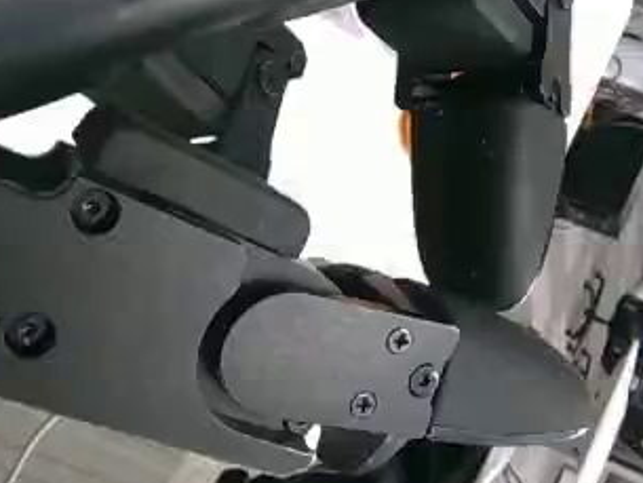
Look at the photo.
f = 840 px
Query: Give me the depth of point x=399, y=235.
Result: 48.6 centimetres.
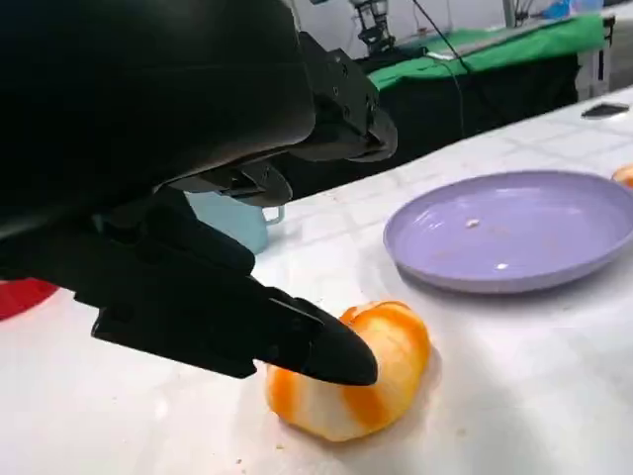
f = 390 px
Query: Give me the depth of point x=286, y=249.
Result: 45.7 centimetres.
